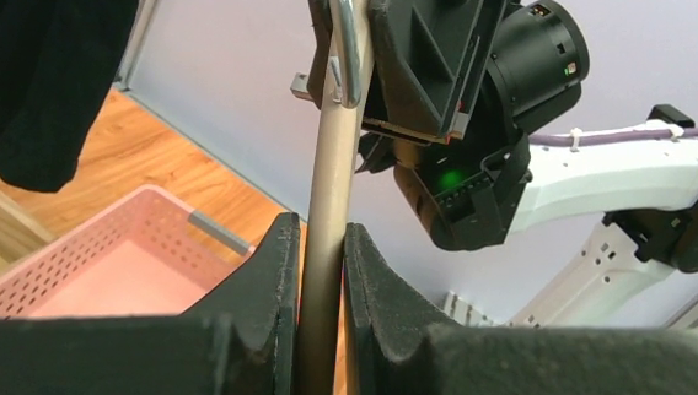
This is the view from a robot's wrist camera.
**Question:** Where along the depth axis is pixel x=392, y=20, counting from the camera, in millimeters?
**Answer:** Around 155 mm

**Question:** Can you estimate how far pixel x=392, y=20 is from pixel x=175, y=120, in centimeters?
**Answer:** Around 90.9 cm

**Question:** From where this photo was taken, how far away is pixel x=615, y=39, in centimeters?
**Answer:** Around 72.0 cm

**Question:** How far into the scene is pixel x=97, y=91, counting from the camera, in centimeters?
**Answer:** Around 27.1 cm

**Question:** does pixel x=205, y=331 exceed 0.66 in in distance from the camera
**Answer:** Yep

